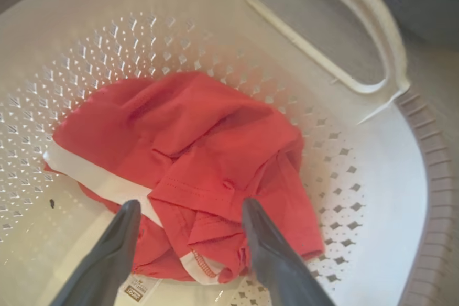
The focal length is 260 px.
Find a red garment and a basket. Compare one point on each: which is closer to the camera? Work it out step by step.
Red garment: pixel (191, 131), depth ≈ 19.8 cm
Basket: pixel (437, 167), depth ≈ 12.6 cm
Compare the depths: 12.6 < 19.8
Closer: basket
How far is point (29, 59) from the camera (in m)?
0.135
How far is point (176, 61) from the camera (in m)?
0.198
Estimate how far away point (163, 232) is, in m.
0.205
